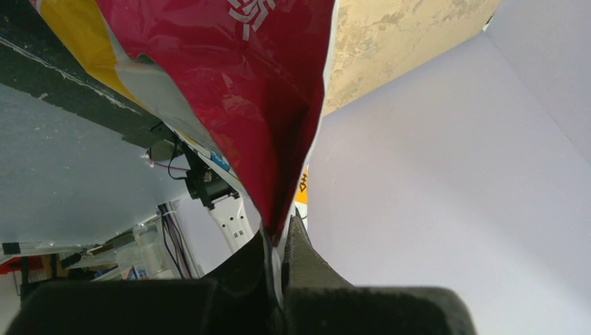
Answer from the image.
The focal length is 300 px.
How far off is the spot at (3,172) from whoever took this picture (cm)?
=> ~42.8 cm
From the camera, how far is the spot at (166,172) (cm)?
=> ~67.9 cm
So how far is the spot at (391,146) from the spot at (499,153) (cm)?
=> ~27.1 cm
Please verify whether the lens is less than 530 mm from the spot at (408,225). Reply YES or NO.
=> NO
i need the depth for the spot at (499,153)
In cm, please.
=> ~76.5 cm
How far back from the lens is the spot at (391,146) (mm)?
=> ~813 mm
